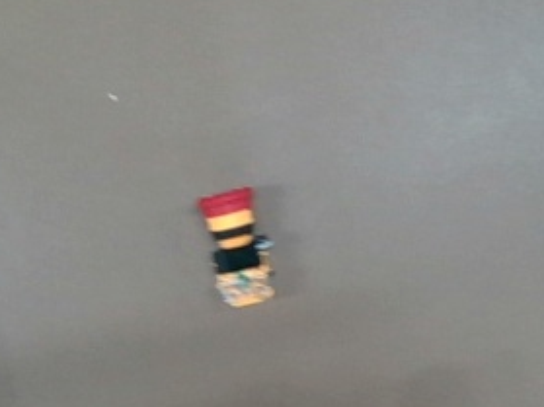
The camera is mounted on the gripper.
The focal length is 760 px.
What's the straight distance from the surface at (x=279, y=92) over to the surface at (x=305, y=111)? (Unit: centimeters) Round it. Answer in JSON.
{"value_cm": 2}
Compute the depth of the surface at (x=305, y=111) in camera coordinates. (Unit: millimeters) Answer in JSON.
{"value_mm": 523}
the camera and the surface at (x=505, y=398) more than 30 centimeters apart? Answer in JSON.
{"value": true}
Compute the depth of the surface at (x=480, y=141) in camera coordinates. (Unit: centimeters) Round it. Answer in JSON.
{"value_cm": 51}
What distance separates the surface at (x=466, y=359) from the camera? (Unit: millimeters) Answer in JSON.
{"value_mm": 509}
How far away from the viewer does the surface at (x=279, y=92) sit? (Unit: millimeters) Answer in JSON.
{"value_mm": 525}
